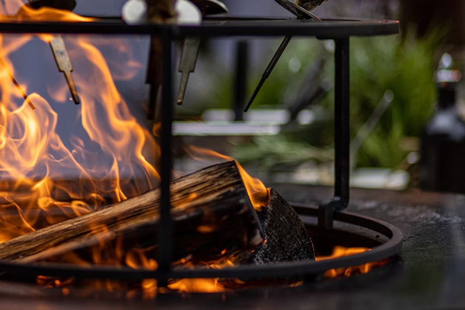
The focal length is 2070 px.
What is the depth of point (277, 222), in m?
1.73
